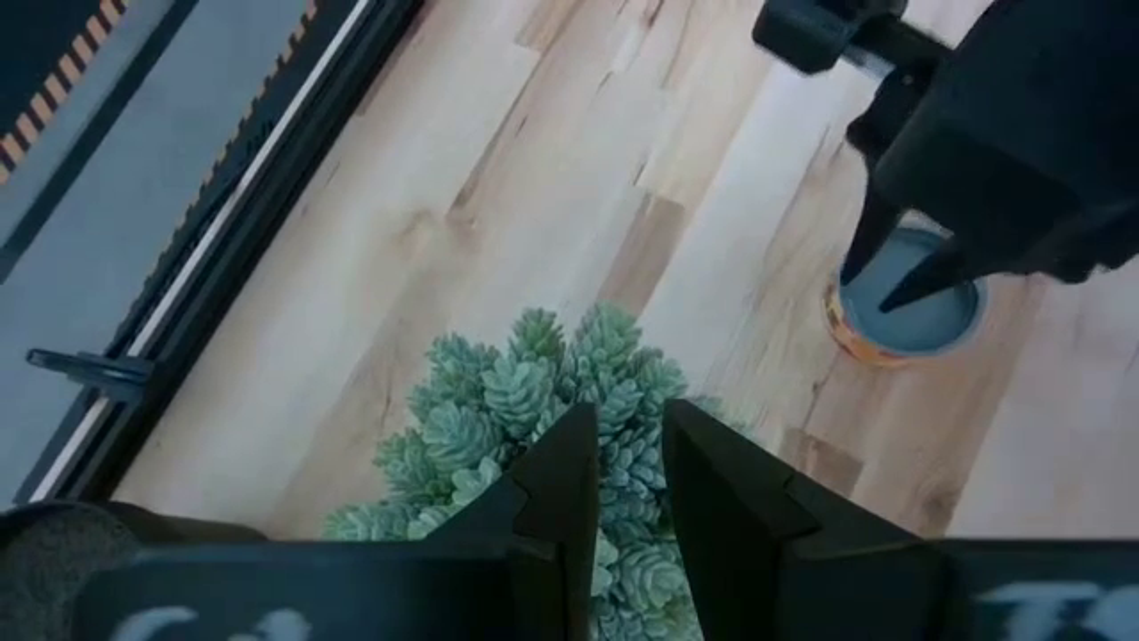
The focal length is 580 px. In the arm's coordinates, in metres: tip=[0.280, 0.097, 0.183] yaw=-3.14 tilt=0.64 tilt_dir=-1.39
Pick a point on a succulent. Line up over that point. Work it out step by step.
Succulent: at (533, 419)
Where the gripper would land: (639, 453)
Gap right in the picture: about -0.032 m
Gap up in the picture: about 0.010 m
Picture right, in the arm's axes = (cos(yaw), sin(yaw)) = (cos(-3.14), sin(-3.14)) = (-1.000, -0.002)
Picture up, in the arm's axes = (-sin(yaw), cos(yaw)) = (0.002, -1.000)
Move = gap right * picture right + gap up * picture up = -0.032 * (-1.000, -0.002) + 0.010 * (0.002, -1.000) = (0.032, -0.010) m
Goal = tip + move = (0.280, 0.097) + (0.032, -0.010) = (0.312, 0.087) m
Distance to move = sqrt(0.032^2 + (-0.010)^2) = 0.034 m
Lined up already (within 0.02 m)? 0.034 >= 0.02, so no
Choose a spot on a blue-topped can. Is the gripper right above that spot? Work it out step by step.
Blue-topped can: at (904, 319)
Where the gripper would land: (639, 453)
Gap right in the picture: about 0.122 m
Gap up in the picture: about 0.065 m
Picture right, in the arm's axes = (cos(yaw), sin(yaw)) = (cos(-3.14), sin(-3.14)) = (-1.000, -0.002)
Picture up, in the arm's axes = (-sin(yaw), cos(yaw)) = (0.002, -1.000)
Move = gap right * picture right + gap up * picture up = 0.122 * (-1.000, -0.002) + 0.065 * (0.002, -1.000) = (-0.122, -0.065) m
Goal = tip + move = (0.280, 0.097) + (-0.122, -0.065) = (0.158, 0.032) m
Distance to move = sqrt((-0.122)^2 + (-0.065)^2) = 0.138 m
Lined up (within 0.02 m)? 0.138 >= 0.02, so no
